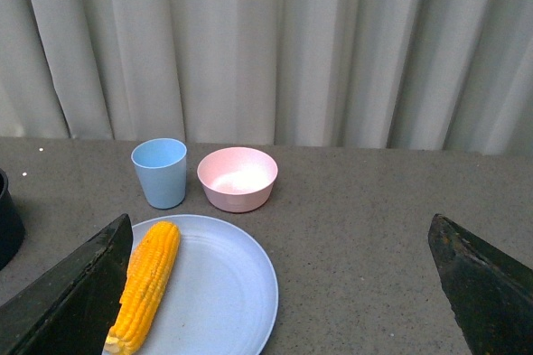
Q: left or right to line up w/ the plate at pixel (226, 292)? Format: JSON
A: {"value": "left"}
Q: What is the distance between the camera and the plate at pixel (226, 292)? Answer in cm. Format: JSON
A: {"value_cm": 40.0}
